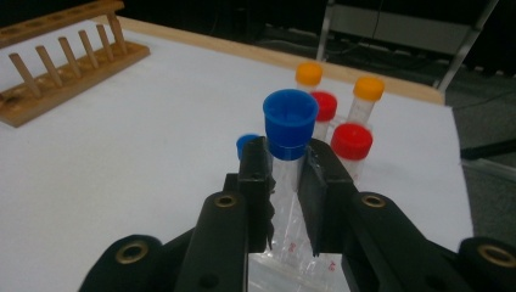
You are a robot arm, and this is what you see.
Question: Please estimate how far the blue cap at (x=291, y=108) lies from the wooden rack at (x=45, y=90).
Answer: Roughly 41.9 centimetres.

